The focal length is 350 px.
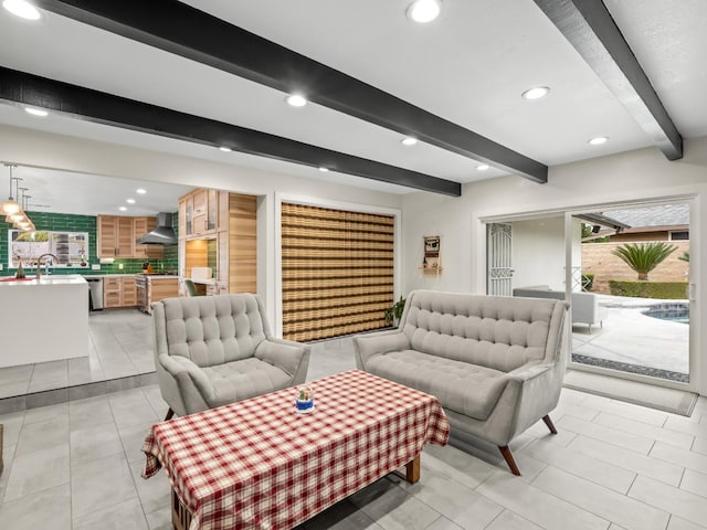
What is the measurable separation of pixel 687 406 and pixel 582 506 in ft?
7.20

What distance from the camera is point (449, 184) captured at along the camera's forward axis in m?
5.16

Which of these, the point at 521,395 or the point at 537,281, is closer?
the point at 521,395

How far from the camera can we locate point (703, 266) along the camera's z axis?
338 centimetres

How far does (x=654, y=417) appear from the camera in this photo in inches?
117

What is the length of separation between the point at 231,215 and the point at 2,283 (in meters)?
2.50

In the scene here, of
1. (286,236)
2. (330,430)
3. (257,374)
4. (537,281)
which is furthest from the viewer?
(537,281)

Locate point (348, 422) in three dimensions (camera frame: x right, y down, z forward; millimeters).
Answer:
(-26, 813, 1831)

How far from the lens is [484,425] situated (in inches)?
88.0

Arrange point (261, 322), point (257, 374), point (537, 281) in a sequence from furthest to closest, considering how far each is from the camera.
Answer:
point (537, 281) > point (261, 322) > point (257, 374)

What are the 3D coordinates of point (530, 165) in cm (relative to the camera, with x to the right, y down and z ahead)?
(204, -115, 408)

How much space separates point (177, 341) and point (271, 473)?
1.80m

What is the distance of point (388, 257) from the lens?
20.6 feet

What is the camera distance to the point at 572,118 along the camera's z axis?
2.93 metres

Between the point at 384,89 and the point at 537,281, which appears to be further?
the point at 537,281

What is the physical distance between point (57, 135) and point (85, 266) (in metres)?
7.05

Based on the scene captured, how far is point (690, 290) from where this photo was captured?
349 cm

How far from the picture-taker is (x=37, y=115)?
280 cm

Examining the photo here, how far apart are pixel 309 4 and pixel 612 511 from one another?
294cm

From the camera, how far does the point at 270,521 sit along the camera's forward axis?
1.41 metres

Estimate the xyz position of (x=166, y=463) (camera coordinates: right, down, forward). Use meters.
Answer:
(-0.83, 0.88, 1.58)

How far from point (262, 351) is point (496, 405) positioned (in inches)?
76.5

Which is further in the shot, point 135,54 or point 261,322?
point 261,322
